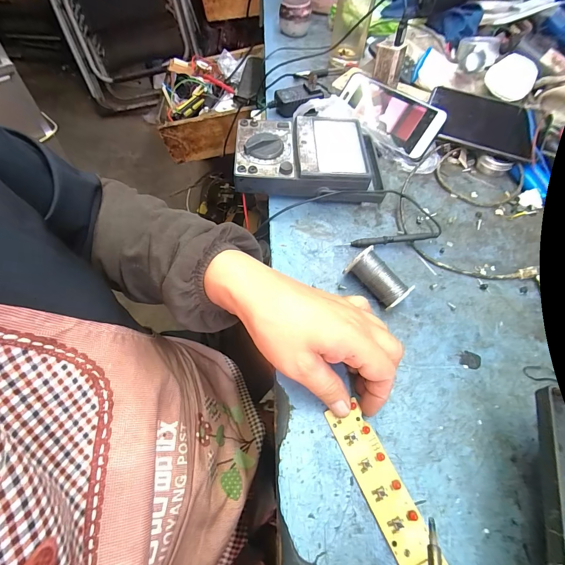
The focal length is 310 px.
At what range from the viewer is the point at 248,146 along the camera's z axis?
381 millimetres

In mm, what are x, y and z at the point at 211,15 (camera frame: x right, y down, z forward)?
(-276, -1040, 1219)

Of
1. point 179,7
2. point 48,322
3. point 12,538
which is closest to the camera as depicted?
point 12,538

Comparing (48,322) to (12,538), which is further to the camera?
(48,322)

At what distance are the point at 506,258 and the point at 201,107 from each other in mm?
720

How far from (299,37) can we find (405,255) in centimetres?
56.6

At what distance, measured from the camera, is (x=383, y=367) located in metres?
0.239

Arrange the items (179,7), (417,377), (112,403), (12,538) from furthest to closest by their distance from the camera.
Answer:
1. (179,7)
2. (417,377)
3. (112,403)
4. (12,538)

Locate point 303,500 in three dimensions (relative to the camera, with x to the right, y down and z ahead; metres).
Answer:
(0.016, 0.167, 0.238)

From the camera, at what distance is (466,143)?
43.6 centimetres

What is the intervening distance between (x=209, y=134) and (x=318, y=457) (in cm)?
69.6

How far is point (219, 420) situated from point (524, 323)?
0.341 m

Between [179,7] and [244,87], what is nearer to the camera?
[244,87]

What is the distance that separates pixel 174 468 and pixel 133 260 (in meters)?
0.181

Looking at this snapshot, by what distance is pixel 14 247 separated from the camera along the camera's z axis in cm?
18.2

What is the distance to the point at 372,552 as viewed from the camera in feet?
0.742

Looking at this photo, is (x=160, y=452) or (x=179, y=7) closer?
(x=160, y=452)

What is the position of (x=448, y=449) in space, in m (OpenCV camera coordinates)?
(0.141, 0.142, 0.264)

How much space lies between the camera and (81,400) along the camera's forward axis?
0.192 m

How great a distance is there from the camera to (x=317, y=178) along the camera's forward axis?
0.371 meters

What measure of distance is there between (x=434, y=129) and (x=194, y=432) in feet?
1.580

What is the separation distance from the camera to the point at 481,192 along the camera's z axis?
43.0cm

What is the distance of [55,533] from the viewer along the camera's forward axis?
0.141 meters
